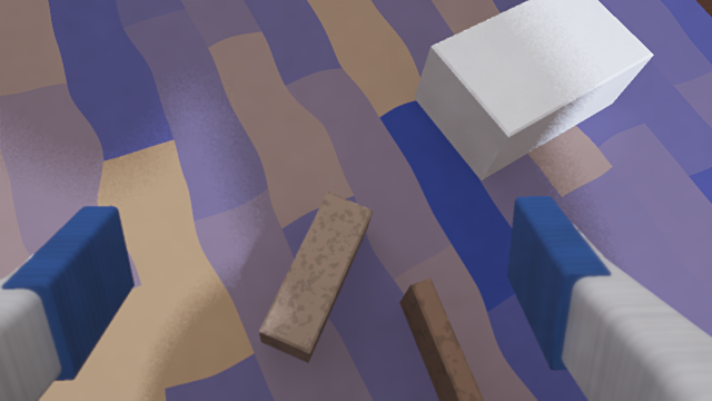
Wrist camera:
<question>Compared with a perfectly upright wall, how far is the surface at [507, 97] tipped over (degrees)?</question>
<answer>90</answer>
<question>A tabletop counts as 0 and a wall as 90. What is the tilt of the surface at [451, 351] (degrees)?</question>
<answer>0</answer>
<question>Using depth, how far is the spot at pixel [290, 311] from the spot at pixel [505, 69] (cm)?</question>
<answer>11</answer>
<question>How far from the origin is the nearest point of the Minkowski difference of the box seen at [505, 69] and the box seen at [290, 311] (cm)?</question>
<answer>5</answer>
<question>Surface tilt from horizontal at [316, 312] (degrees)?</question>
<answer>0</answer>
